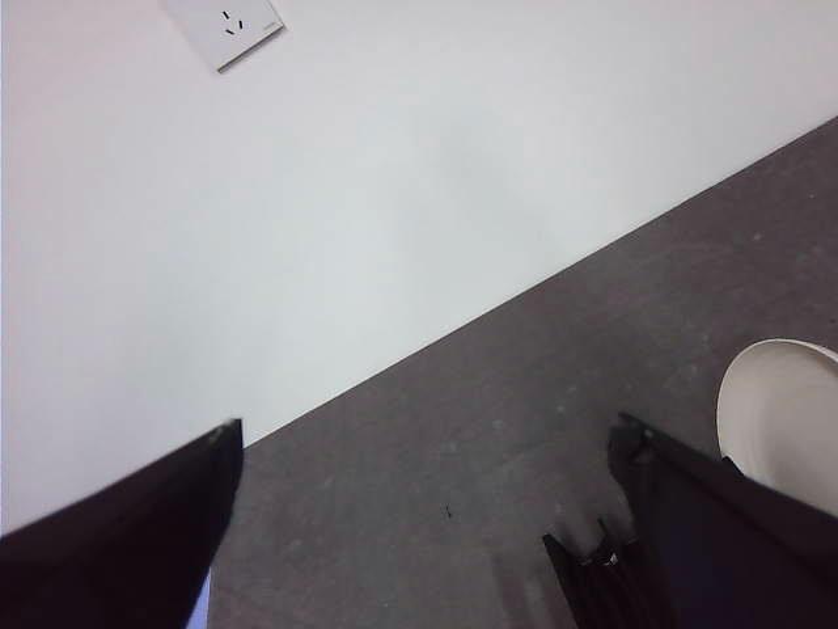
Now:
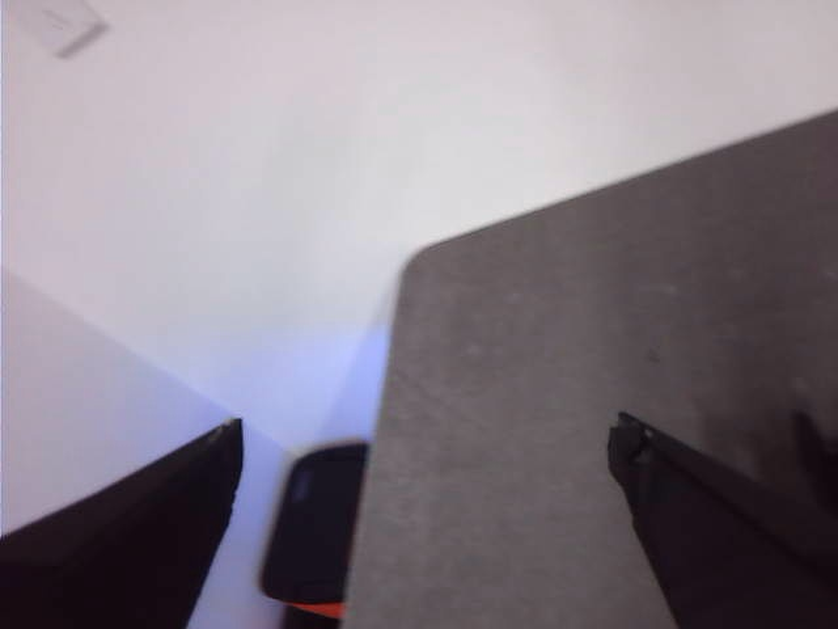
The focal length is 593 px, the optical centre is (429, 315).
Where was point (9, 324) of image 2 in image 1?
out of view
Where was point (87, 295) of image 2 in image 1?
out of view
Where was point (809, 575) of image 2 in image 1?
on the gripper
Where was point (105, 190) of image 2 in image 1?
out of view
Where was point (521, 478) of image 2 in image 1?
out of view
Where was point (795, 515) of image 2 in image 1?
on the gripper
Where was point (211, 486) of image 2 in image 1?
on the gripper
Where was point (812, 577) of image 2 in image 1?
on the gripper
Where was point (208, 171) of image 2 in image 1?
out of view
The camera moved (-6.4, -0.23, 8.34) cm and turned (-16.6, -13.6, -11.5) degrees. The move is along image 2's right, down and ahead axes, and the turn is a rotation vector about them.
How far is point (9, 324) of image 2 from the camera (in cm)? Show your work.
Match in image 1: out of view, so can't triangulate
Estimated depth ≈ 93.2 cm
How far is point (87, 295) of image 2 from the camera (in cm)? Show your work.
Match in image 1: out of view, so can't triangulate
Estimated depth ≈ 96.1 cm
